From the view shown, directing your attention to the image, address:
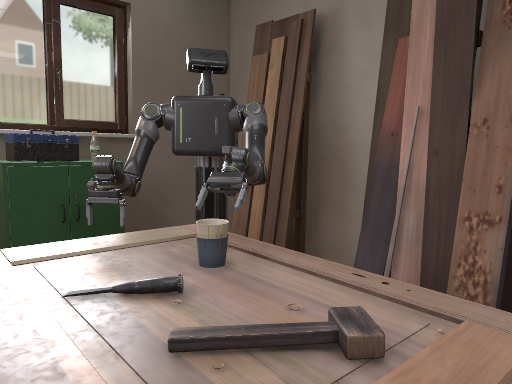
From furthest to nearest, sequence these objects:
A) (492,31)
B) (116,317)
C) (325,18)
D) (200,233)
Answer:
(325,18), (492,31), (200,233), (116,317)

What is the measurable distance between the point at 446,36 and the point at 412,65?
0.201 m

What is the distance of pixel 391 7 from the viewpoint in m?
2.165

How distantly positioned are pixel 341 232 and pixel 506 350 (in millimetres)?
2400

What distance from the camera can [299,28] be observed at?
2969 millimetres

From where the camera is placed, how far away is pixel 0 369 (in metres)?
0.551

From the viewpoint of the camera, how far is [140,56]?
331.7cm

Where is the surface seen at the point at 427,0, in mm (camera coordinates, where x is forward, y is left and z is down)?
(1936, -849, -948)

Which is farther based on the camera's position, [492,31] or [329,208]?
[329,208]

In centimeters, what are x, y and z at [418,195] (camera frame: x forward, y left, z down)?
(192.2, -79.9, 1.7)

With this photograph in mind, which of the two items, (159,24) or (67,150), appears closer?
(67,150)

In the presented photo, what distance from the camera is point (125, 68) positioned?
332.8cm

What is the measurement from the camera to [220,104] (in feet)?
5.630

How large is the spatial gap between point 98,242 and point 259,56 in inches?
96.99

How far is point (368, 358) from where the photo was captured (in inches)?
23.95

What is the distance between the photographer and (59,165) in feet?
8.415

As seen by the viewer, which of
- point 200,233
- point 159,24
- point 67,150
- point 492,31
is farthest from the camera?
point 159,24

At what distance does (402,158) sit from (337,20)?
145.8 cm

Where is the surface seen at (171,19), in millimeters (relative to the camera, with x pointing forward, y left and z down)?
(3470, 750, -1531)

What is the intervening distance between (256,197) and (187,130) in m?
1.507

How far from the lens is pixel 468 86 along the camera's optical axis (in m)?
1.740

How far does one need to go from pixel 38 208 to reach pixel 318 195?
2.014 m

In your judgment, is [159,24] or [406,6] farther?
[159,24]
